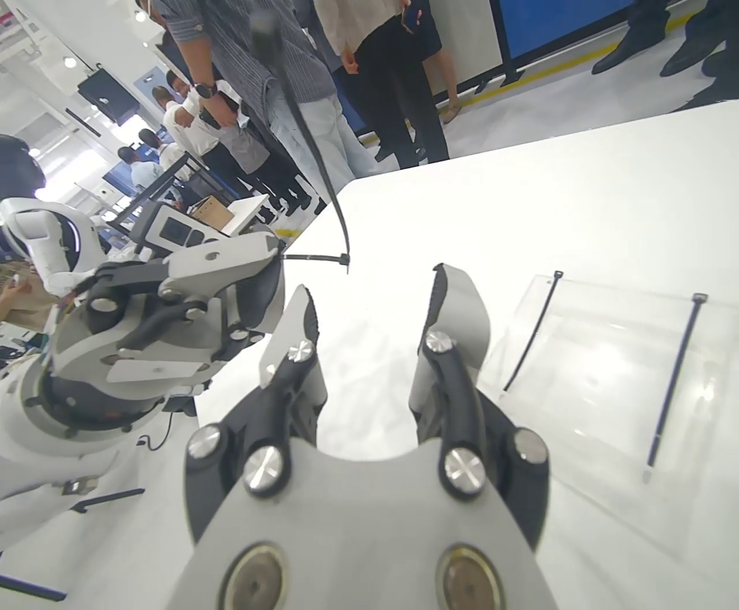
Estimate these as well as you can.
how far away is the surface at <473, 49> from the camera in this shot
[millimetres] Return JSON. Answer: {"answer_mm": 1870}
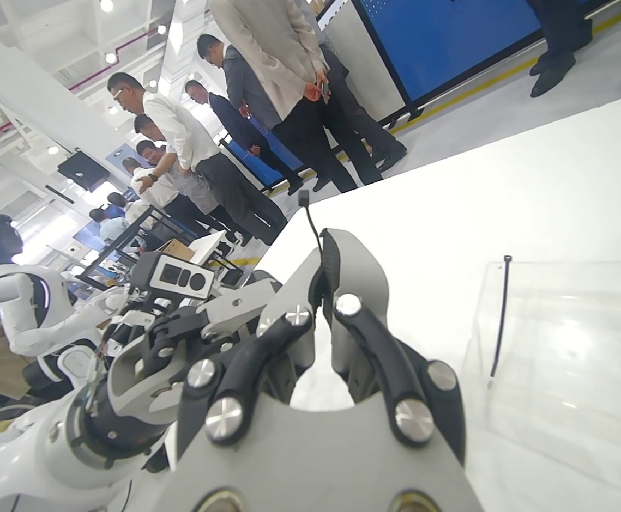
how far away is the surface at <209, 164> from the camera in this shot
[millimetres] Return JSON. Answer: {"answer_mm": 1741}
